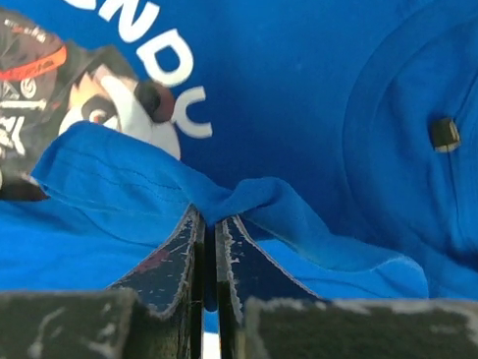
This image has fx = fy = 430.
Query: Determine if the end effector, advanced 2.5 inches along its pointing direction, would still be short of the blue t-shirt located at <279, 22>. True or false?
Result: True.
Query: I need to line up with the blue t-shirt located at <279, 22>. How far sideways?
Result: 3 centimeters to the right.
